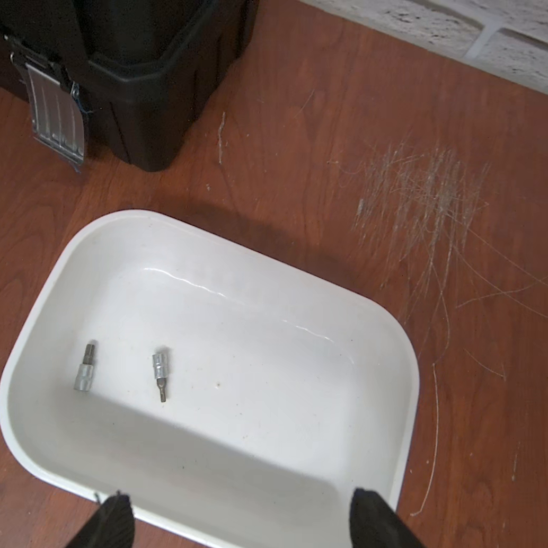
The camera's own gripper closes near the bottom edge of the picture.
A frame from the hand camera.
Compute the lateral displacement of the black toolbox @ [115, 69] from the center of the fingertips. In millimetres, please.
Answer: Maybe 78mm to the left.
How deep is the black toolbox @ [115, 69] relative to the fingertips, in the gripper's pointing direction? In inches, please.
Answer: Still 7.3in.
